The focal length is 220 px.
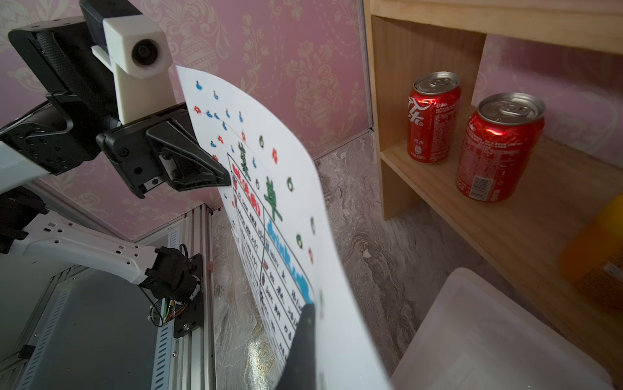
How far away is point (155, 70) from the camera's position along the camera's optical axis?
0.174 meters

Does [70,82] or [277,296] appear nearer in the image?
[277,296]

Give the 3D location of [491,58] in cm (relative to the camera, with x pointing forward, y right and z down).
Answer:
(40.9, 33.6, -23.2)

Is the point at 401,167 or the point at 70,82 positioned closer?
the point at 70,82

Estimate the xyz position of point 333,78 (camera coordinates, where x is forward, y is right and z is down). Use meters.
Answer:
(0.731, 0.072, -0.350)

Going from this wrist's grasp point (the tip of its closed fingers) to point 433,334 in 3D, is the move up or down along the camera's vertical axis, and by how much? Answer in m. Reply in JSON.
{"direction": "down", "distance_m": 0.085}

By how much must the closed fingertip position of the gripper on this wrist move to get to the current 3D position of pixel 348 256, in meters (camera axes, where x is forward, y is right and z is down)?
(0.432, 0.088, 0.096)

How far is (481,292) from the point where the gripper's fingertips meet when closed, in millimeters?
153

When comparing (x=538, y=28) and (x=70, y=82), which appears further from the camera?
(x=70, y=82)

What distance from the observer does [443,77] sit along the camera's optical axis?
299 mm

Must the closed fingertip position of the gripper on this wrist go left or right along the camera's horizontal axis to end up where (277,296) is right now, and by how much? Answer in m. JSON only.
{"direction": "left", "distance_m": 0.024}

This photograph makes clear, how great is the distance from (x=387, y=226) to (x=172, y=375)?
57.1 cm

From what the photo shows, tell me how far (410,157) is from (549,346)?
0.280 m

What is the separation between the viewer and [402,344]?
70 millimetres

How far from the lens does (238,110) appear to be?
0.124m

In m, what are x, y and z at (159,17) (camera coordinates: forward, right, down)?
(0.501, -0.351, -0.371)

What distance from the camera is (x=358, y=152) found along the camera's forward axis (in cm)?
75.9

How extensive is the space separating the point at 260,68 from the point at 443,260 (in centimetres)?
65.8

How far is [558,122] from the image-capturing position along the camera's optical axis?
0.353 m

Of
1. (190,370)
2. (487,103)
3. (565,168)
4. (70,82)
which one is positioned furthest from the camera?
(190,370)

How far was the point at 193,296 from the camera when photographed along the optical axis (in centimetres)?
55.8

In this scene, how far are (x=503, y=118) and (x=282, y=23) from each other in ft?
1.914

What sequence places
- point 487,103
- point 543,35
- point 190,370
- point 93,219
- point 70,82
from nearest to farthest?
point 543,35 → point 70,82 → point 487,103 → point 190,370 → point 93,219

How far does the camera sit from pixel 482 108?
24.1cm

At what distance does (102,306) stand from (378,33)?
93.2cm

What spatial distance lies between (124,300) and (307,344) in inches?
32.12

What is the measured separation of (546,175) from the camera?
0.950 feet
